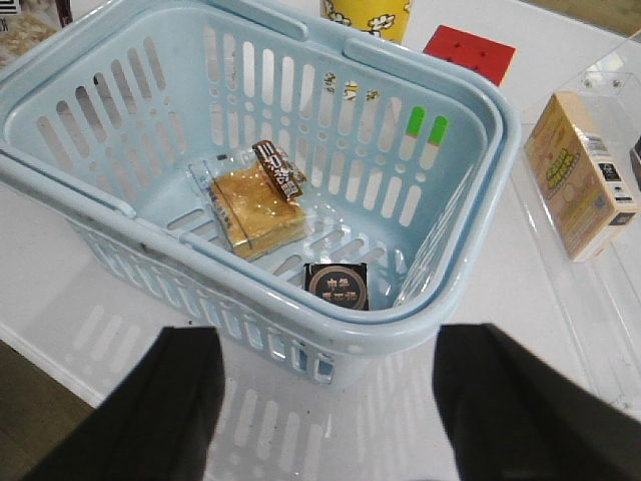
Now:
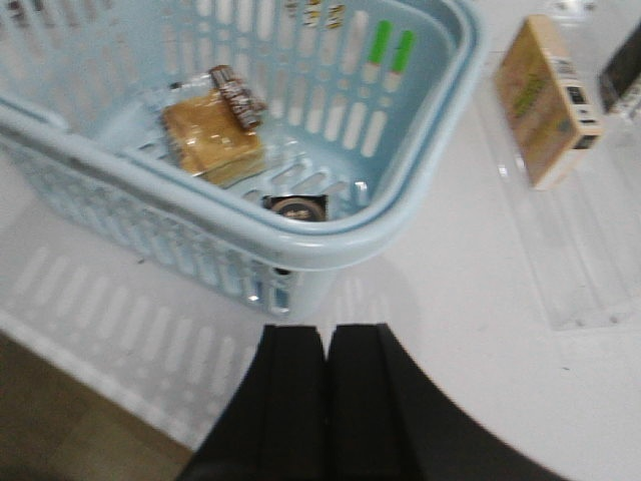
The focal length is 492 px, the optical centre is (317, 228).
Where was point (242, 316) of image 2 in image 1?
[285, 380]
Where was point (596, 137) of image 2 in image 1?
[633, 214]
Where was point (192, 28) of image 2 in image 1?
[238, 107]
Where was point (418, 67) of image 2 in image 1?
[454, 149]
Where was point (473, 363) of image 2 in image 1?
hidden
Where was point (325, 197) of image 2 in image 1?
[364, 266]
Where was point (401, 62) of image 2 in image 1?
[435, 143]
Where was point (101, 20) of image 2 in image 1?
[160, 101]
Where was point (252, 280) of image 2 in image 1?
[297, 349]
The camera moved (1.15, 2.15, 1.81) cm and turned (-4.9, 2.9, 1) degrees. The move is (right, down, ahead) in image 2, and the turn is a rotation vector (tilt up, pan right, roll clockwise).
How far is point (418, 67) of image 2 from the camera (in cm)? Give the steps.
Same point in image 1: (454, 149)
Lens distortion: small
Corrected for the turn = (454, 149) rotated by (4.9, -2.9, -1) degrees = (428, 104)
Disparity in y = 104 - 67 = 37 px
Pixels from centre = 104 - 228 = -124 px
Depth = (focal length * move down - pixels from centre * move ahead) / disparity = (492 * 2.15 - (-124) * 1.81) / 37 = (1057.8 - (-224.44)) / 37 = 1282.24 / 37 = 34.7 cm
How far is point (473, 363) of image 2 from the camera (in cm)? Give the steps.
Same point in image 1: hidden, so can't triangulate
Estimated depth: about 39.2 cm
